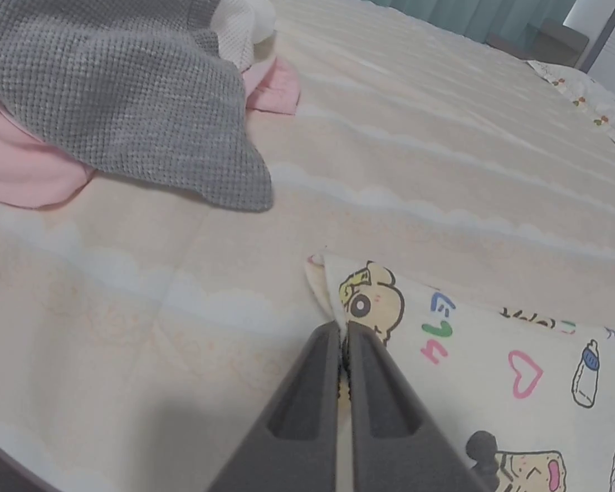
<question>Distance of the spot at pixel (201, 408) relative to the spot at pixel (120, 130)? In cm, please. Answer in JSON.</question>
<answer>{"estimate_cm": 11.9}</answer>
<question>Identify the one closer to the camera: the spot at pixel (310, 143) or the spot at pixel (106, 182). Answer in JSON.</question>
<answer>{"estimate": "spot at pixel (106, 182)"}</answer>
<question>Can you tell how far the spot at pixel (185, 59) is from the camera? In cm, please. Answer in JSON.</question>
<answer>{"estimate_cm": 12.4}</answer>
